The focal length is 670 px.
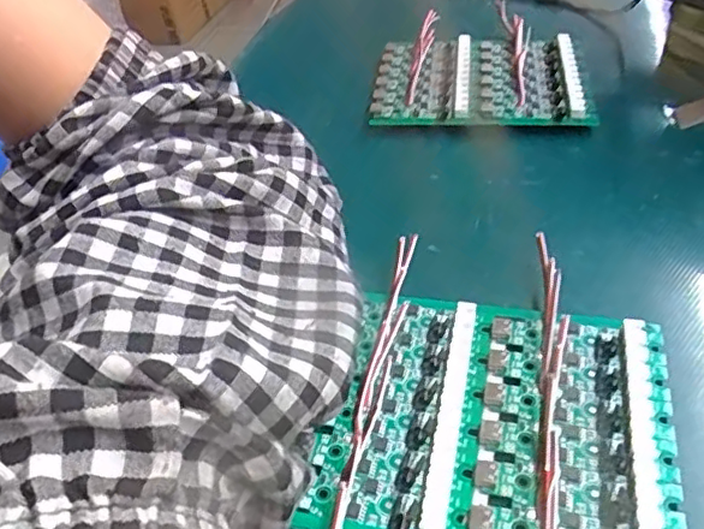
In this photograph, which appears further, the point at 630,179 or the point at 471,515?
the point at 630,179

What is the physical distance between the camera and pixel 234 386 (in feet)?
0.533

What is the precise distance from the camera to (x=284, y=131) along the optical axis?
29.0 cm

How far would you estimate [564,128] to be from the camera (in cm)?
35.9

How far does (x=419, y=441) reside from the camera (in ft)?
0.747

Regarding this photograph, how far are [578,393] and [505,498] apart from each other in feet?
0.163

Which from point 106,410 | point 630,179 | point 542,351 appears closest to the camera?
point 106,410

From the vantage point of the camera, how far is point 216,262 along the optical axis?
21.7 cm

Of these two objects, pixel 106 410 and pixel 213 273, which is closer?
pixel 106 410

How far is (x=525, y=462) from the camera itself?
0.221 meters

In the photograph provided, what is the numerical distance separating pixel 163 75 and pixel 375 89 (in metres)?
0.176

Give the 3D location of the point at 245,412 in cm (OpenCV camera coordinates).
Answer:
(-2.6, 3.7, 16.4)

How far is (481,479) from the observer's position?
0.218 metres

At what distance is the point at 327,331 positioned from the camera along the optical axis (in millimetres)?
200

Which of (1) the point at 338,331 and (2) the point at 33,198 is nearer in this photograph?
(1) the point at 338,331

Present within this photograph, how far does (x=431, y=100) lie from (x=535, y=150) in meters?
0.069

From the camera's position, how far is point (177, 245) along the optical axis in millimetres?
212

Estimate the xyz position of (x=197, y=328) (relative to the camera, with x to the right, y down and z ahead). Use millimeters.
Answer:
(-41, 17, 176)

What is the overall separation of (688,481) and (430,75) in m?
0.279

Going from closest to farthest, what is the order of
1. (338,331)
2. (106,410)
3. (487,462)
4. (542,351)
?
(106,410), (338,331), (487,462), (542,351)

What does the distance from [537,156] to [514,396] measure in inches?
6.36

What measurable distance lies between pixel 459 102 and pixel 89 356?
0.906 feet

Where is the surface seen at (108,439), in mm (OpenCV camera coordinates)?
(-52, 38, 144)
